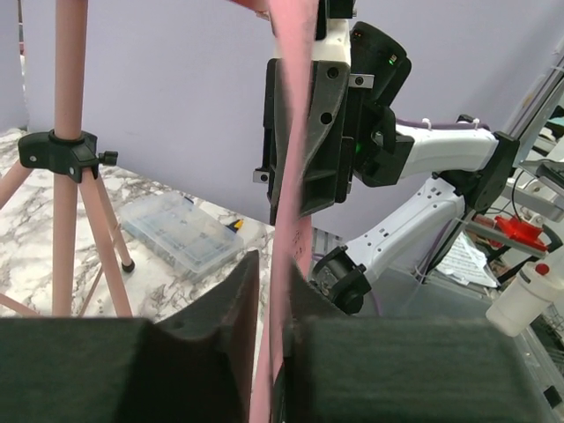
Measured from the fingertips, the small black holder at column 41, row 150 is 0.24 m away.
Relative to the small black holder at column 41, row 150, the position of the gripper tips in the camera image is lower.
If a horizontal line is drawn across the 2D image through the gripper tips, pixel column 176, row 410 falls below it.
